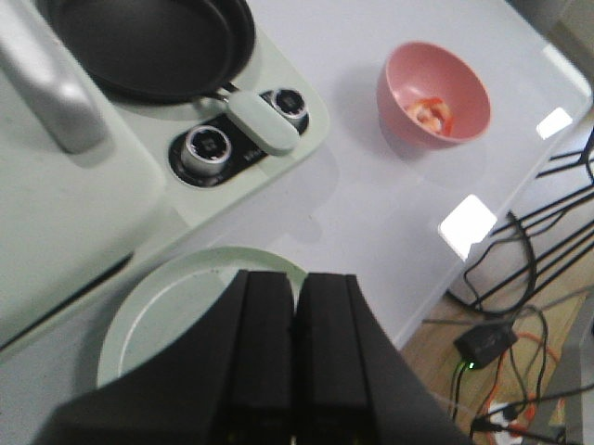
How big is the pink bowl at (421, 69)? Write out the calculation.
Actual size ≈ 12.4 cm
Edges: (384, 68), (482, 132)
Size in pixels = √((482 - 384)² + (132 - 68)²) = 117 px
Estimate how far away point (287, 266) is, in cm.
38.2
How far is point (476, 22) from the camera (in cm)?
67.9
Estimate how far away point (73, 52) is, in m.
0.35
